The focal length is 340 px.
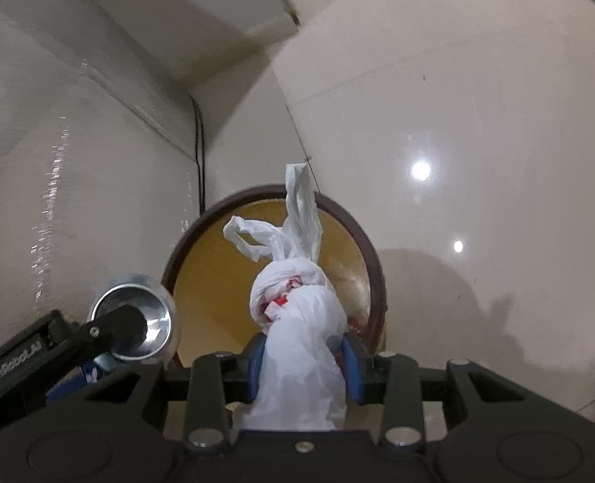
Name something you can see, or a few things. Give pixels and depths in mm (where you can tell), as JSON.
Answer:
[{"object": "glossy pale tiled floor", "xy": [481, 125], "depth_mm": 563}, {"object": "black cable", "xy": [199, 157]}, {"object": "knotted white plastic bag", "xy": [296, 324], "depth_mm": 126}]

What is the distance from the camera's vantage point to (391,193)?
58.4 cm

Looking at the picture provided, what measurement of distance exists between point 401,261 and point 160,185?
0.449 m

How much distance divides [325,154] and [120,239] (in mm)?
419

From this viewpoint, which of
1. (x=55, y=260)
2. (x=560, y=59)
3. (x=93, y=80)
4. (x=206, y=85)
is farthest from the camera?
(x=206, y=85)

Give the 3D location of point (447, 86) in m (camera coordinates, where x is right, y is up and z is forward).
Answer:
(0.319, 0.338, 0.618)

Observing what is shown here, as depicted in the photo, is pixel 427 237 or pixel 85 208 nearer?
pixel 85 208

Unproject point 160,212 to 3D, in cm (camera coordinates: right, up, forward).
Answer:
(-24.0, 5.2, 55.5)

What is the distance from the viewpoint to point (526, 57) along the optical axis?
57.2cm

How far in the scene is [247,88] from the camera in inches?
32.51

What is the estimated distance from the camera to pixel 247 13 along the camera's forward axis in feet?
2.515

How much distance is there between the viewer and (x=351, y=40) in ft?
2.503

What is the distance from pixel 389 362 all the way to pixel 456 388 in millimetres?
27

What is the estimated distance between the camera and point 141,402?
65 millimetres

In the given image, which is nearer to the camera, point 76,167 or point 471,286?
point 76,167

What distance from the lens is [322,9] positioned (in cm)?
86.3

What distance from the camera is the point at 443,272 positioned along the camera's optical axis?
50.6 centimetres

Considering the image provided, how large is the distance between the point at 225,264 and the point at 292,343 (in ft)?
1.038
